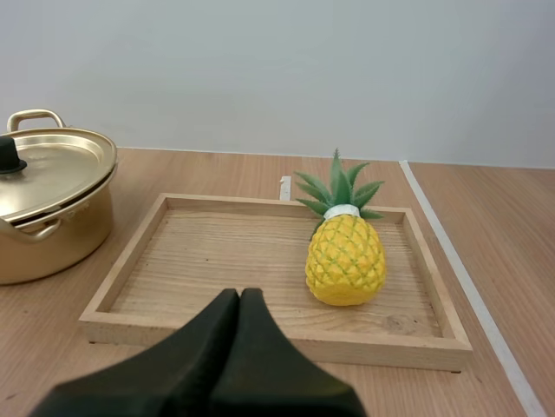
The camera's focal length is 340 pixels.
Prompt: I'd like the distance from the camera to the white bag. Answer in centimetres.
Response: not in frame

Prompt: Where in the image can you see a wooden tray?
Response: (209,261)

